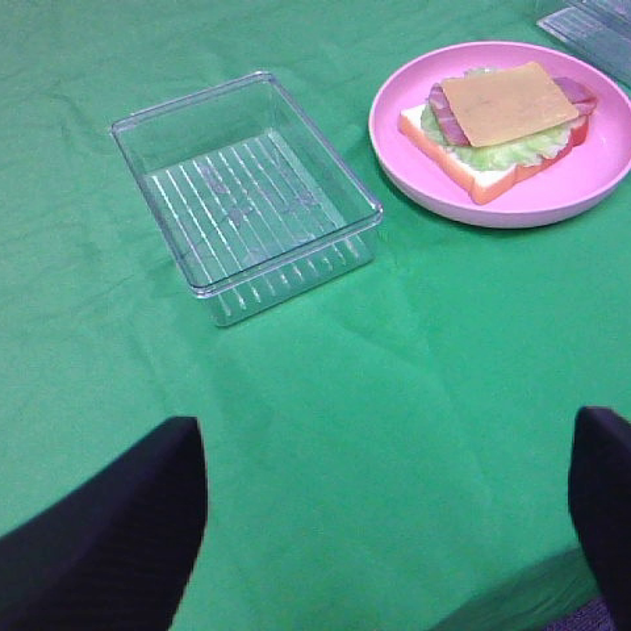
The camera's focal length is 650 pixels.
What's the left-right separation from the fingertips to the plate at (575,184)?
Right 15.2 cm
Determine whether the bread slice at (484,184) is positioned to the right of the gripper in the frame.
Yep
would 50 cm of forward travel leave the gripper short of the bread slice at (484,184)
Nope
